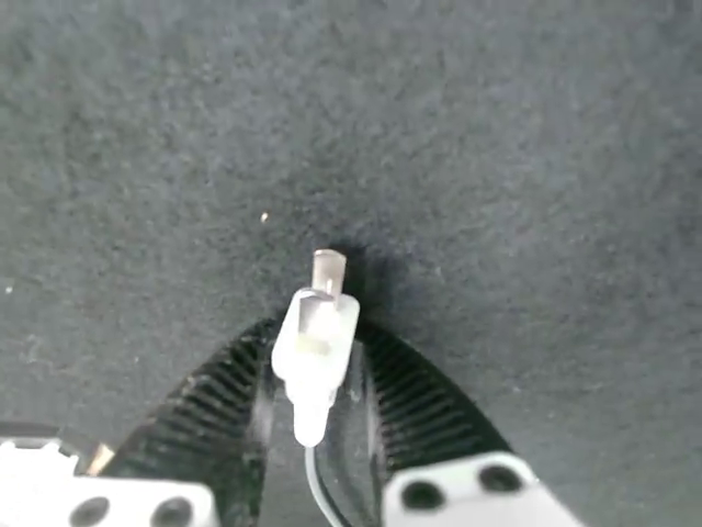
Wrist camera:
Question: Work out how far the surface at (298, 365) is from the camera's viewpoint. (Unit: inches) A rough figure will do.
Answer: 4 in

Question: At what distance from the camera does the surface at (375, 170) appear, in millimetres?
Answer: 115 mm

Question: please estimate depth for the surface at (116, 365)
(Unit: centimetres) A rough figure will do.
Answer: 16 cm

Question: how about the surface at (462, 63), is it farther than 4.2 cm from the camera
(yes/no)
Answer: yes

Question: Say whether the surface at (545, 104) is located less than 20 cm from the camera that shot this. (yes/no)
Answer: yes

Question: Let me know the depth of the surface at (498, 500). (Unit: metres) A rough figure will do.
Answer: 0.08 m

